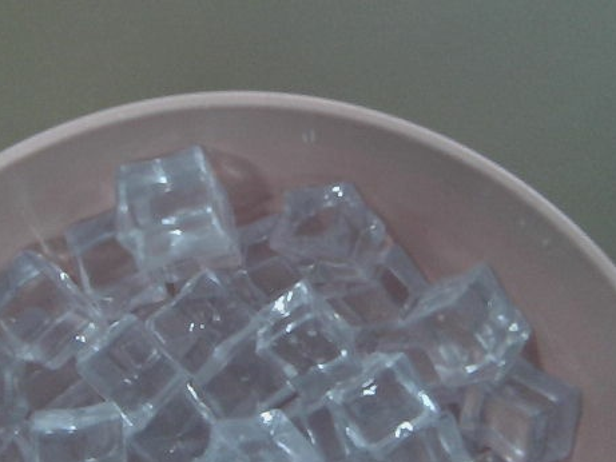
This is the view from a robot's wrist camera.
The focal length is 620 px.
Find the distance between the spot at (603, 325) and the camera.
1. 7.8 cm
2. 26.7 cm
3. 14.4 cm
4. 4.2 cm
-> 3.
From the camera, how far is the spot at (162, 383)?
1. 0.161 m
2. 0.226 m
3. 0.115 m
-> 1.
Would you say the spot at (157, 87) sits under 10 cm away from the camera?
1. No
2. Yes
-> 1.
